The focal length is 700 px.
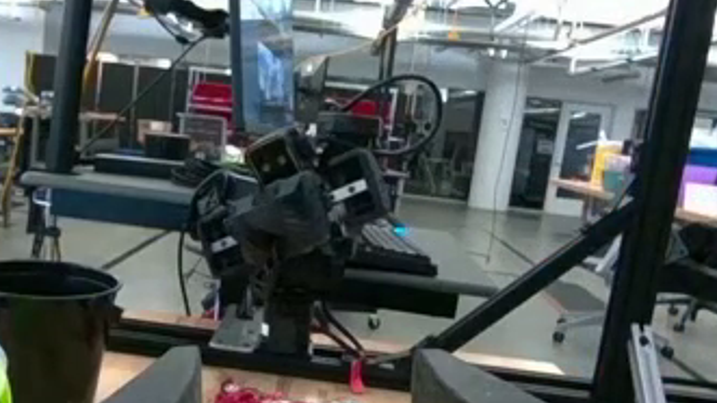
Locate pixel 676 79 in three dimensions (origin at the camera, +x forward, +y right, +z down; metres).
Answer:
(0.761, 0.309, -0.119)

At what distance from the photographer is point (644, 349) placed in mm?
769

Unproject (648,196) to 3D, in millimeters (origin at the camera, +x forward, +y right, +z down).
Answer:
(777, 293, -3)

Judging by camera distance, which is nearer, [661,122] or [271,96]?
[661,122]

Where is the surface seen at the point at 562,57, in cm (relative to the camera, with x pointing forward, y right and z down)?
(532.7, 140.3, -100.5)

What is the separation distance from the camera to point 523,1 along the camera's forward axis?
5.155m

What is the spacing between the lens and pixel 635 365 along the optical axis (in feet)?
2.517

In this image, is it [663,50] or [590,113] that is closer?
[663,50]

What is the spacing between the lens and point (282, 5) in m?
1.471

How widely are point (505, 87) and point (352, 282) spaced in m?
4.520

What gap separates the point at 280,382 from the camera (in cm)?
74.4

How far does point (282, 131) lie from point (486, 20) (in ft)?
15.665

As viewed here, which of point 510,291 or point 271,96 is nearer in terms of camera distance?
point 510,291

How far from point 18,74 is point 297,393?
5.128 meters

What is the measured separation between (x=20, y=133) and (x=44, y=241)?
12.973 feet

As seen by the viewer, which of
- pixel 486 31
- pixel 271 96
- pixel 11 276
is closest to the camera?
pixel 11 276

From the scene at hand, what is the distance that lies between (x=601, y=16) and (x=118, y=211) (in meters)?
4.737

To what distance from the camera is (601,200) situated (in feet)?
10.888

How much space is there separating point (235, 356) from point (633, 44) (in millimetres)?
5126

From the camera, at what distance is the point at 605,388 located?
0.798 meters

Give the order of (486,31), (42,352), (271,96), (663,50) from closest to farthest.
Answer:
(42,352), (663,50), (271,96), (486,31)

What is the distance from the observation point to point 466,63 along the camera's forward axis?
5.382 metres

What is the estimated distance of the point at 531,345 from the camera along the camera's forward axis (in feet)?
12.342
